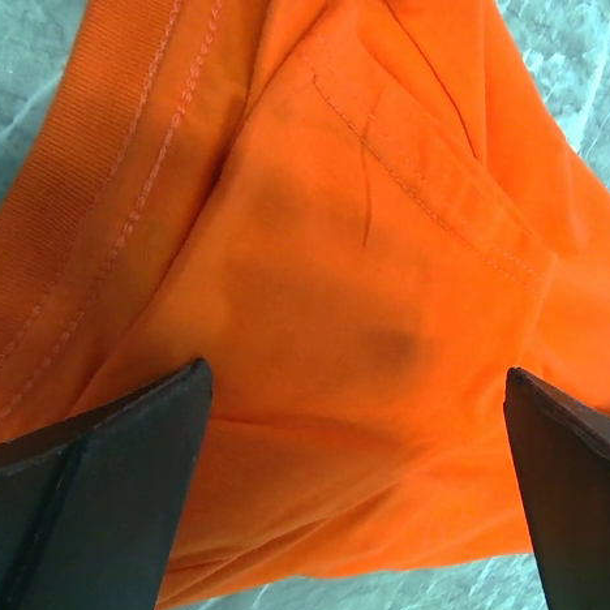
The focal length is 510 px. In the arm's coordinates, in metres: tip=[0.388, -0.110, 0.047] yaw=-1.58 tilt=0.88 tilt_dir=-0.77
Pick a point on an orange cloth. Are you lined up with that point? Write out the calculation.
Orange cloth: pixel (390, 196)
Going straight down, the gripper lands at: (313, 354)
Gap right in the image ≈ 0.030 m
Gap up in the image ≈ 0.049 m
Image right, in the arm's axes = (cos(yaw), sin(yaw)) = (cos(-1.58), sin(-1.58)) = (-0.009, -1.000)
Image up, in the arm's axes = (-sin(yaw), cos(yaw)) = (1.000, -0.009)
Move = gap right * image right + gap up * image up = 0.030 * (-0.009, -1.000) + 0.049 * (1.000, -0.009) = (0.049, -0.030) m
Target = tip + move = (0.388, -0.110) + (0.049, -0.030) = (0.437, -0.140) m
Distance to move = sqrt(0.049^2 + (-0.030)^2) = 0.057 m
Lined up (within 0.02 m)? 0.057 >= 0.02, so no
